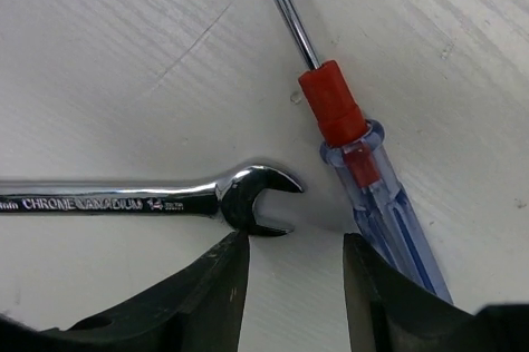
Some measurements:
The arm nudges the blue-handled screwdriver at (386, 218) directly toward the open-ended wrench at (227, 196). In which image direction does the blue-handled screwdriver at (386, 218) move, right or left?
Left
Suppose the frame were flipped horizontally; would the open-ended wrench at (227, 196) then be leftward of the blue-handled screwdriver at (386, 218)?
No
